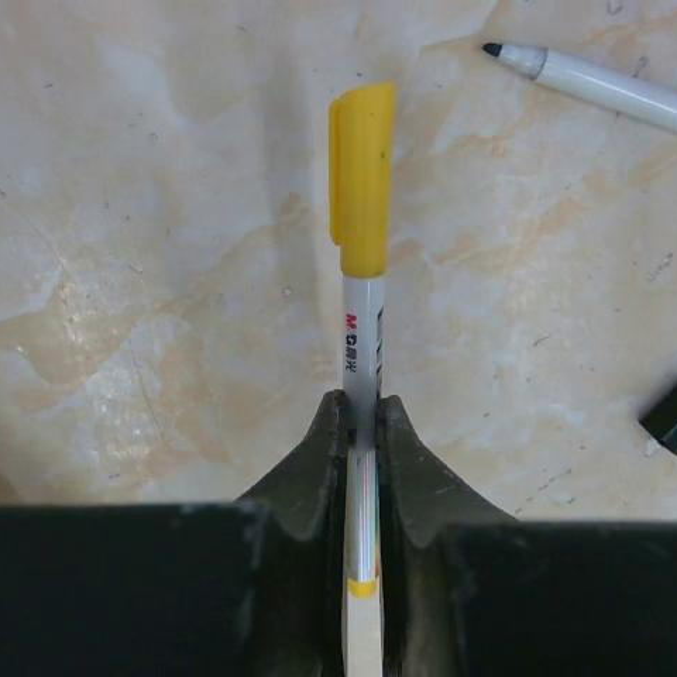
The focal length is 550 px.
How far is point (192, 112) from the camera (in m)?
0.152
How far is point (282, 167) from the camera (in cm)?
15.8
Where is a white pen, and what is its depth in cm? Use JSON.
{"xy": [662, 106], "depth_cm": 15.8}
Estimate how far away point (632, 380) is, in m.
0.188
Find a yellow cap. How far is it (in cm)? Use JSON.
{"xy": [361, 116], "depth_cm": 11.4}
